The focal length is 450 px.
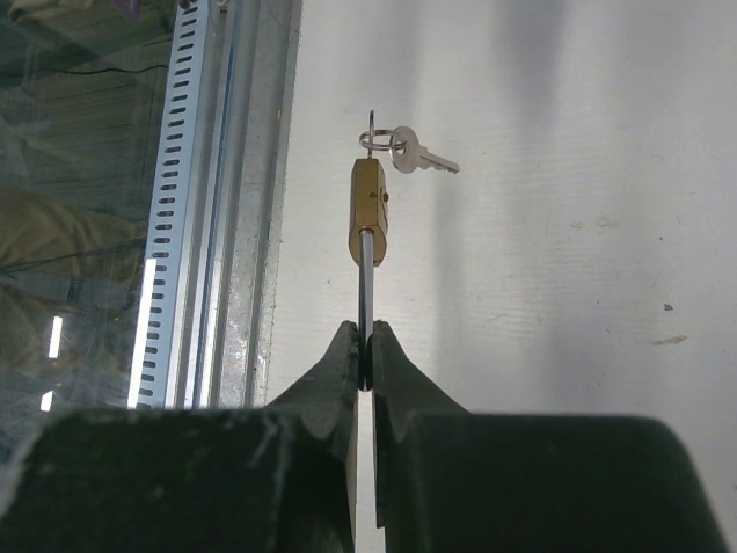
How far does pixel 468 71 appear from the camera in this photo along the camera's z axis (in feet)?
0.911

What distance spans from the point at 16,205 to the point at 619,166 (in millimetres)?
527

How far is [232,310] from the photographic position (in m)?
0.326

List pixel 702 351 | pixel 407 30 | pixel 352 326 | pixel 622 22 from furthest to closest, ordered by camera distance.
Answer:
pixel 407 30
pixel 622 22
pixel 702 351
pixel 352 326

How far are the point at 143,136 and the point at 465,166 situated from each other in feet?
0.929

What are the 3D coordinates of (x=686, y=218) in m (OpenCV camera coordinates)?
(0.160, -0.029, 0.224)

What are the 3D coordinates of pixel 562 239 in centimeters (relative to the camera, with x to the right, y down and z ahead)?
(10.6, -2.0, 24.5)

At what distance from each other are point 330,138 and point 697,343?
0.798ft

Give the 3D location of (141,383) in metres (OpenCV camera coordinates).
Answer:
(-0.176, 0.083, 0.348)

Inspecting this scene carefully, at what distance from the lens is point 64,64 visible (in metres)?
0.461

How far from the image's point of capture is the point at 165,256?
0.355 metres

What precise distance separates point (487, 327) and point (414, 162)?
11.0 cm

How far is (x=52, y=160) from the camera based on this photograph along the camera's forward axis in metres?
0.436

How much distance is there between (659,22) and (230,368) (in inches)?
13.20

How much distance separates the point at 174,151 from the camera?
1.198 ft

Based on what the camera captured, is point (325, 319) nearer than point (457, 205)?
No

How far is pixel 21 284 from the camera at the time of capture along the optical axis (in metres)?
0.420

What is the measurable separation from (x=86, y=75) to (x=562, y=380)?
498mm

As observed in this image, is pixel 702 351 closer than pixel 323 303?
Yes

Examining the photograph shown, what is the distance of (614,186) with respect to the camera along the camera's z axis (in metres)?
0.239

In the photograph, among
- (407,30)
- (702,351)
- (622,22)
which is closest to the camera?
(702,351)

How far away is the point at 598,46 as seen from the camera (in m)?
0.251

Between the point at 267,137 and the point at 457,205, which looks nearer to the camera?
the point at 457,205
